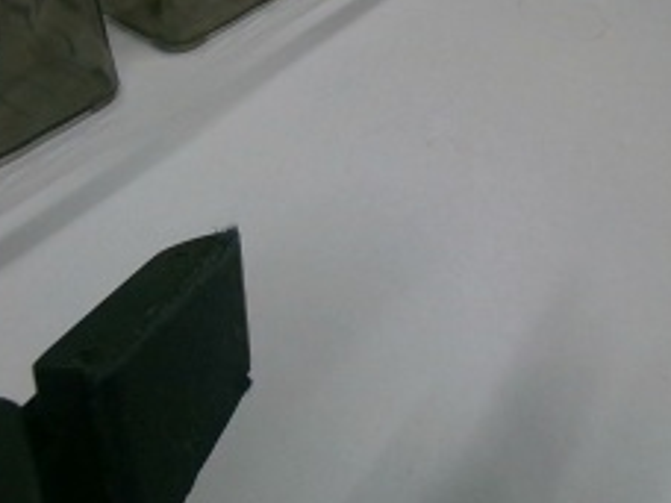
camera-to-pixel (83,307) distance: 7 in
closer to camera (pixel (33,4) vs pixel (192,430)): pixel (192,430)
distance from camera to pixel (219,463): 6 in
pixel (416,439) distance to camera: 6 in
real distance pixel (33,4) to pixel (525,325): 6 in
pixel (525,325) camera depth: 7 in
